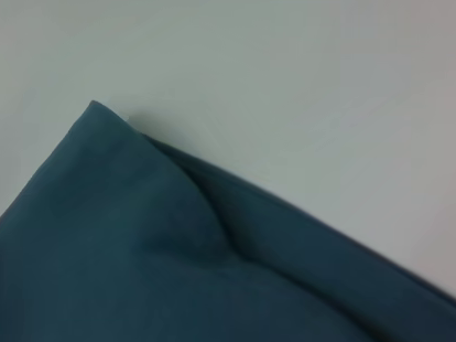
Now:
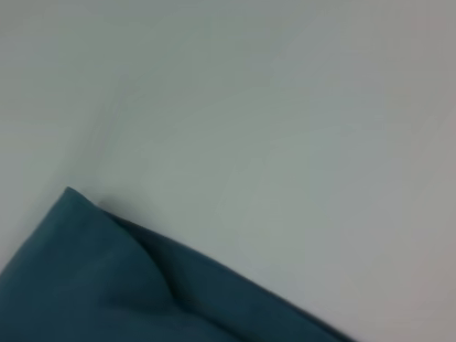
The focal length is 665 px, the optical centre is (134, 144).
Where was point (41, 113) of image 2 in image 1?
[56, 13]
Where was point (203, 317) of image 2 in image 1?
[269, 268]
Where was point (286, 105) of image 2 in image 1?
[375, 9]
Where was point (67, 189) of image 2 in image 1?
[93, 103]
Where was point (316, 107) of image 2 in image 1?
[416, 12]
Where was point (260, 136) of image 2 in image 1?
[339, 47]
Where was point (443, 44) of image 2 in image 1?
out of view
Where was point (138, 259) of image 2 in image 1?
[184, 194]
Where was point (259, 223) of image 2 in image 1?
[341, 156]
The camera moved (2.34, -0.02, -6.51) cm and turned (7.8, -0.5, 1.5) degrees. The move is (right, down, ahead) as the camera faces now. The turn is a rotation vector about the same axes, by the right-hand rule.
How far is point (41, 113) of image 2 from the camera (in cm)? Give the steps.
In image 1: (56, 13)
Lens distortion: small
Without the rotation = (56, 13) rotated by (-7.8, 0.5, -1.5) degrees = (61, 107)
Shift in x = 61 - 41 = 20 px
Pixels from centre = 61 - 134 = -73 px
Depth = (focal length × move right - pixels from centre × move ahead) / shift = (665 × 2.34 - (-73) × (-6.51)) / 20 = (1556.1 - 475.23) / 20 = 1080.87 / 20 = 54.0 cm
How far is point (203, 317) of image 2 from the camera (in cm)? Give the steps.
In image 1: (269, 268)
Lens distortion: small
Without the rotation = (269, 268) rotated by (-7.8, 0.5, -1.5) degrees = (284, 361)
Shift in x = 284 - 203 = 81 px
Pixels from centre = 284 - 134 = 150 px
Depth = (focal length × move right - pixels from centre × move ahead) / shift = (665 × 2.34 - 150 × (-6.51)) / 81 = (1556.1 - (-976.5)) / 81 = 2532.6 / 81 = 31.3 cm
